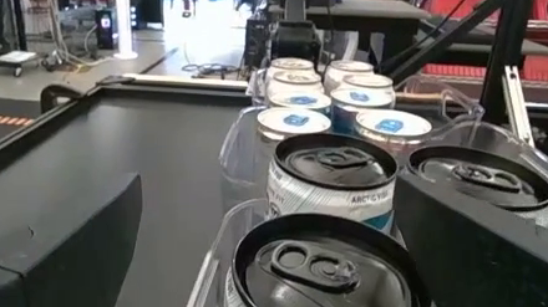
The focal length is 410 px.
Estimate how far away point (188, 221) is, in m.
0.41
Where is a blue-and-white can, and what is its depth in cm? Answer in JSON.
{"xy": [295, 98], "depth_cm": 32.9}
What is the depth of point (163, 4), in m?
5.25
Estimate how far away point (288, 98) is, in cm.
32.9
